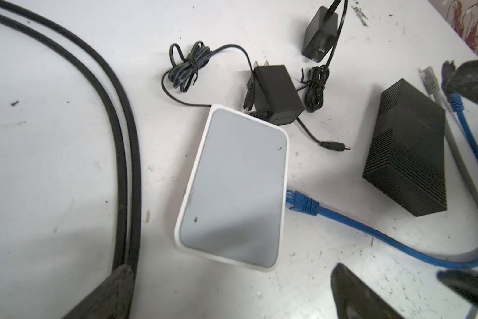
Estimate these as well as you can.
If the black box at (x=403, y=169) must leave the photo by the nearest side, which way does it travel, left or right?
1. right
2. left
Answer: 1.
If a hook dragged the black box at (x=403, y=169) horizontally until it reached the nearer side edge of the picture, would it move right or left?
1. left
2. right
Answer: 2.
